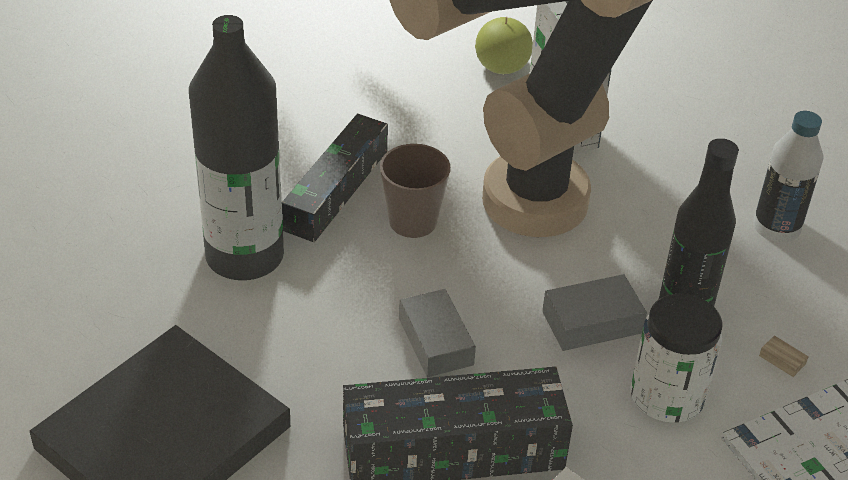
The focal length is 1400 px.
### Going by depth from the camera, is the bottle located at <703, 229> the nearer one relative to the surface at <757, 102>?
yes

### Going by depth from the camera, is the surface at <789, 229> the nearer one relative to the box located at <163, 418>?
no

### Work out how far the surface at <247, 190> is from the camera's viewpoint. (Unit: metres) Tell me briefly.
Estimated at 1.46 metres.

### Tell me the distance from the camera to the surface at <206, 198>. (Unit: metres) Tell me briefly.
About 1.48 metres.

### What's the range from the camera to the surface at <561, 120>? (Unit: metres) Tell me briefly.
Close to 1.51 metres.

